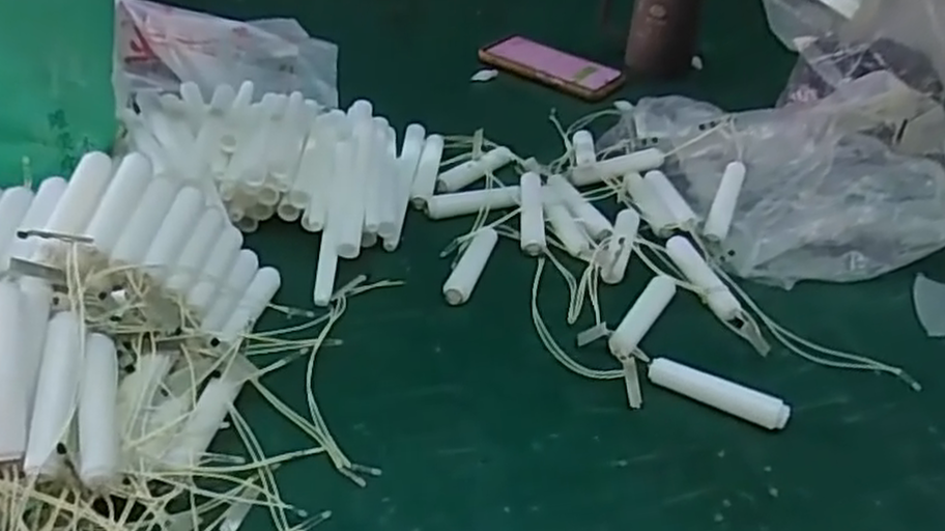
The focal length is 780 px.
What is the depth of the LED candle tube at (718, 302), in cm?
59.2
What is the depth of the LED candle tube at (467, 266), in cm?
60.4
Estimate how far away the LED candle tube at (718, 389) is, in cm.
50.9
